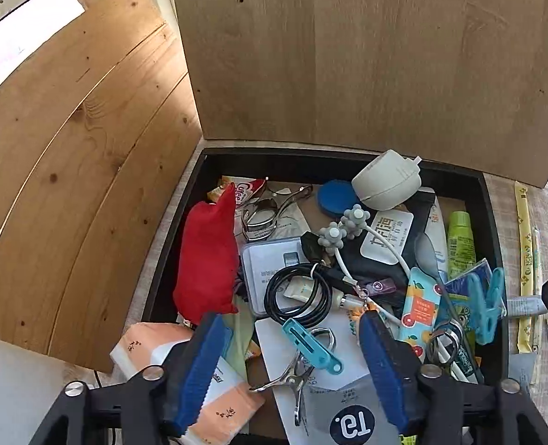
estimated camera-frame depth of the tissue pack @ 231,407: 170 mm
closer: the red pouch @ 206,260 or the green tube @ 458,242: the red pouch
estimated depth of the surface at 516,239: 272 mm
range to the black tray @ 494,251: 227 mm
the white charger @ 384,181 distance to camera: 250 mm
